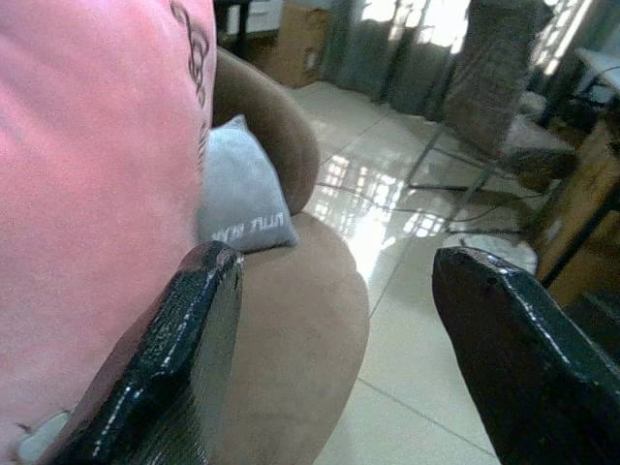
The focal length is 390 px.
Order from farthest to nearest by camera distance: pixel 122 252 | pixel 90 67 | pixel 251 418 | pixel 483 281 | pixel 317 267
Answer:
1. pixel 317 267
2. pixel 251 418
3. pixel 122 252
4. pixel 90 67
5. pixel 483 281

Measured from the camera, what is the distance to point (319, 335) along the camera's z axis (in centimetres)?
60.0

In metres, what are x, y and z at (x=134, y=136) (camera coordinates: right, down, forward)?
(-0.098, -0.053, 0.220)

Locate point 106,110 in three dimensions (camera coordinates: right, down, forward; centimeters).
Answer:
(-10.4, -6.1, 20.1)

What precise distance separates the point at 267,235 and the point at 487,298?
61.6cm

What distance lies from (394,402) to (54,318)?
0.887 metres

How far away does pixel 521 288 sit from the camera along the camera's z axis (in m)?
0.072

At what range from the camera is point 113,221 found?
224 mm

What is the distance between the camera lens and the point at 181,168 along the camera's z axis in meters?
0.270

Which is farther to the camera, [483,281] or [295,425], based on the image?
[295,425]

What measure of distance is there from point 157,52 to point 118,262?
0.406ft

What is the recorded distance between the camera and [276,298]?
0.632 meters

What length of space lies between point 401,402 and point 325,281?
454 millimetres

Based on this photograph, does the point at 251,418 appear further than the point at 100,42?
Yes

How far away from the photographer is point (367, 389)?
95.8cm

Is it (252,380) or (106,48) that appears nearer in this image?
(106,48)

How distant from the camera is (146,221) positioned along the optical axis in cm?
25.1

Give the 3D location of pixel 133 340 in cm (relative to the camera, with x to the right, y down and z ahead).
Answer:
(-2.8, 1.8, 6.2)

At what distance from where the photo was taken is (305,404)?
1.700ft

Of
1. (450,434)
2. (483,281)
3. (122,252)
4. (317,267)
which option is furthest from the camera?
(450,434)

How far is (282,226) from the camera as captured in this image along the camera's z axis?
27.55 inches

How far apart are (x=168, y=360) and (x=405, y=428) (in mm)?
974

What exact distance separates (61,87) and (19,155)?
3.7cm
